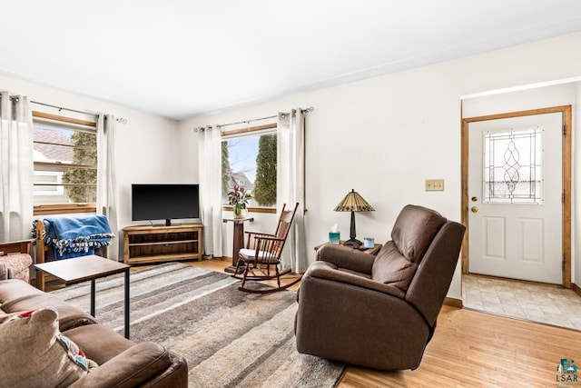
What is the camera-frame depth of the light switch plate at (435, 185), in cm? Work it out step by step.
Opposite edges: (425, 185), (444, 185)
True size across the line of sight ≈ 19.9 cm
Size in pixels = 444 - 425 = 19 px
Focal length ≈ 280 px
Depth = focal length × true size / size in pixels = 280 × 19.9 / 19 = 293.3 cm
